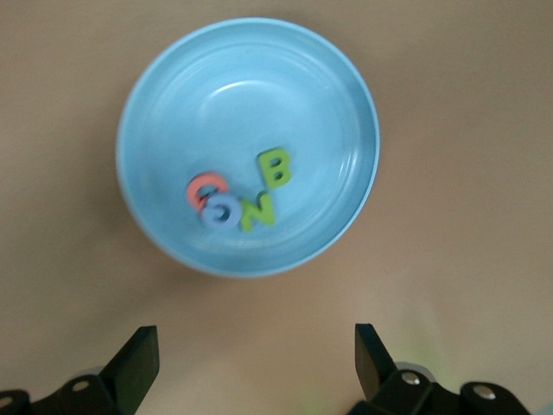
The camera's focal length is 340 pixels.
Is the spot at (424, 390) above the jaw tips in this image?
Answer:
No
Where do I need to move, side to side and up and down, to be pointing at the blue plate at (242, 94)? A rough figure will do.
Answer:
Left 1 in, up 5 in
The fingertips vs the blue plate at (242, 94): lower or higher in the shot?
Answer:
Lower
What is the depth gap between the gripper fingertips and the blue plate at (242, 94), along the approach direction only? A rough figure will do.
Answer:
Approximately 4 in
